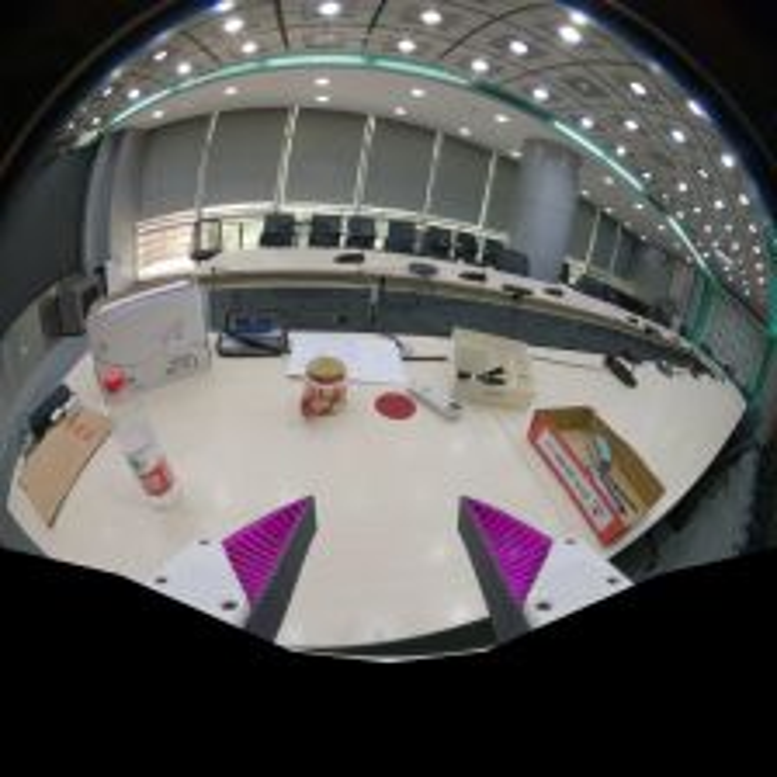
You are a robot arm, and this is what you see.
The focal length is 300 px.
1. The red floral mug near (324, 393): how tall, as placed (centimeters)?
9.5 cm
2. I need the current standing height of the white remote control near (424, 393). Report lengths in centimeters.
2.6 cm
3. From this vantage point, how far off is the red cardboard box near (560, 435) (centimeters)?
65.9 cm
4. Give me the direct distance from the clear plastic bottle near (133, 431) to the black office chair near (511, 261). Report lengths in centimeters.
381.4 cm
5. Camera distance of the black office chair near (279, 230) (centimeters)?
389.6 cm
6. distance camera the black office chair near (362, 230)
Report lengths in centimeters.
448.8 cm
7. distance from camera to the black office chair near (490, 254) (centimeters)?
576.0 cm
